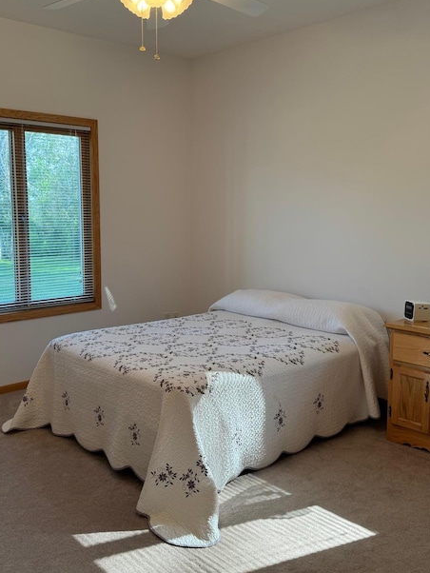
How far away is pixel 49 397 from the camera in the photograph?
3.41 meters

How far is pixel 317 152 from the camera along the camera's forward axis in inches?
164

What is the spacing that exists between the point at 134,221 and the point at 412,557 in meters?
3.27

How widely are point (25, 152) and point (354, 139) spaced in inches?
91.8

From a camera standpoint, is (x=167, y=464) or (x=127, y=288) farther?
(x=127, y=288)

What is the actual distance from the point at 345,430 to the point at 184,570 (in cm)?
163

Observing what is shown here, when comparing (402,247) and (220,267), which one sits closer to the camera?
(402,247)

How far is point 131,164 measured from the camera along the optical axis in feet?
15.2

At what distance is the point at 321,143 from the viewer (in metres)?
4.13

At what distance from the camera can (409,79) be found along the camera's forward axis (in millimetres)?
3585

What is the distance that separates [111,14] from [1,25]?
79 centimetres

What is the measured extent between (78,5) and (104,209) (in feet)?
5.00

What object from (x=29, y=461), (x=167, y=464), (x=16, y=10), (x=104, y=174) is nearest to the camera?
(x=167, y=464)

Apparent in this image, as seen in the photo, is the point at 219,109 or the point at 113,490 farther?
the point at 219,109

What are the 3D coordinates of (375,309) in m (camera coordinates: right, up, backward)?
(1.08, -0.16, -3.88)

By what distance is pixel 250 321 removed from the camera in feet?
13.1

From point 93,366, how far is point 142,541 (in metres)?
0.99

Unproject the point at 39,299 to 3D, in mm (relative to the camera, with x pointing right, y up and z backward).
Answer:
(-1328, -97, -4251)

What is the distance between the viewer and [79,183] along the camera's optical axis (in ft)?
14.3

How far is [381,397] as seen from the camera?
3617 millimetres

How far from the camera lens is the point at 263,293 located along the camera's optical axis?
4269mm

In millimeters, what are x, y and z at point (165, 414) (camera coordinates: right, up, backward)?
(-223, -568, -2538)

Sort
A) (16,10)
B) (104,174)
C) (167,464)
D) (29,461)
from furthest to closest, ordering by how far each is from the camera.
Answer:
(104,174) > (16,10) > (29,461) > (167,464)
